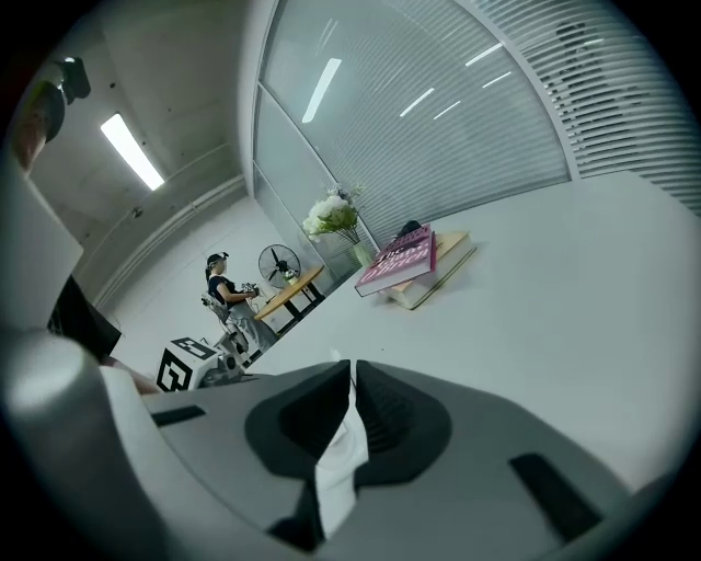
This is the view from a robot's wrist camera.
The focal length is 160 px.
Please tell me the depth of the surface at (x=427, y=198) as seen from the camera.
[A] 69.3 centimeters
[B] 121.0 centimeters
[A] 69.3 centimeters
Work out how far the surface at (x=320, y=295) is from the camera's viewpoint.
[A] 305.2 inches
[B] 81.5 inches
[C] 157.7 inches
[B] 81.5 inches
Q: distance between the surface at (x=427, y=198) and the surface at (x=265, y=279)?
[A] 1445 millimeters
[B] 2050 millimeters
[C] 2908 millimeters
[C] 2908 millimeters
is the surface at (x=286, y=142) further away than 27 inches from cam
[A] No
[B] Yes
[B] Yes
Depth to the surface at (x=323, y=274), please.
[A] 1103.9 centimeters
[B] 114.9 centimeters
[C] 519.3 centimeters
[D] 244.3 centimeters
[D] 244.3 centimeters
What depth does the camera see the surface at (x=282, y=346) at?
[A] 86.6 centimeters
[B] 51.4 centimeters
[B] 51.4 centimeters
